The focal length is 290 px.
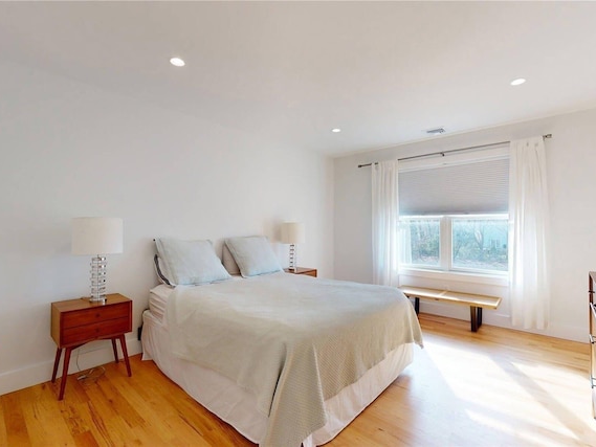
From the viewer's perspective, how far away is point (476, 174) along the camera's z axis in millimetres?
3711

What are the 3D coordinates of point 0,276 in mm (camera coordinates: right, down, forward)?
(-2195, 395, 2192)

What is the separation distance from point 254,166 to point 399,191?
2205 mm

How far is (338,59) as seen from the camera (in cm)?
211

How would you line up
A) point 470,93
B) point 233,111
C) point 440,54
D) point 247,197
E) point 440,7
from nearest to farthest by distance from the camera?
point 440,7, point 440,54, point 470,93, point 233,111, point 247,197

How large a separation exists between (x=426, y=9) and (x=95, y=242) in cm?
267

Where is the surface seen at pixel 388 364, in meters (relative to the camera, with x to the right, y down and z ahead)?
(0.69, 1.08, 2.20)

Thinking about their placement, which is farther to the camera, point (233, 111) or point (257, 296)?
point (233, 111)

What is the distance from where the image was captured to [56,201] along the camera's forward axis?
95.3 inches

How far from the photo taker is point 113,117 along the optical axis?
2727mm

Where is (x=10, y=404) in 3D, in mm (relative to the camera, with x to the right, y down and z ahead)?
(-1977, 1249, 2045)

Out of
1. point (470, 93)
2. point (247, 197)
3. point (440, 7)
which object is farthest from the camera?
point (247, 197)

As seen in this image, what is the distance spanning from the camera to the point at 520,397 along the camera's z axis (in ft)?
6.84

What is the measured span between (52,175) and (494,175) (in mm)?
4603

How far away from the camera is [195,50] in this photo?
203cm

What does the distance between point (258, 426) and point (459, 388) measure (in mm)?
1579

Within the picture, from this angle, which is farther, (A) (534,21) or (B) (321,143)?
(B) (321,143)

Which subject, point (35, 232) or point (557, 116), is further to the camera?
point (557, 116)

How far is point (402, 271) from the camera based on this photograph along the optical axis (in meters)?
4.33

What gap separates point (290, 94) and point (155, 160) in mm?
1518

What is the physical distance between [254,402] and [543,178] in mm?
3670

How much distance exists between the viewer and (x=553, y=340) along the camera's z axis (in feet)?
10.1

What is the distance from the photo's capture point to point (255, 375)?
5.22ft
